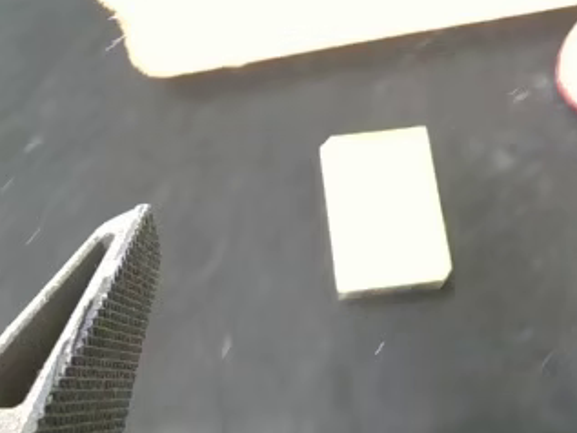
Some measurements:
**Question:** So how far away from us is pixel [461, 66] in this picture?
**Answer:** approx. 40.2 centimetres

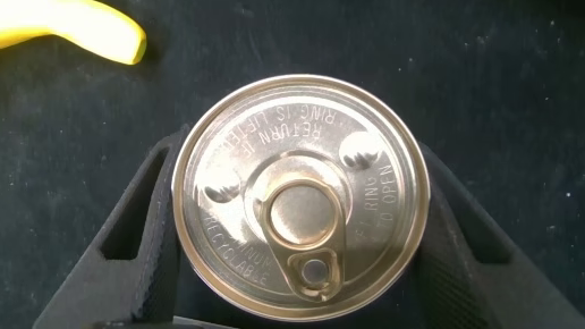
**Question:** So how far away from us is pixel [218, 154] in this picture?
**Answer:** approx. 9.7 centimetres

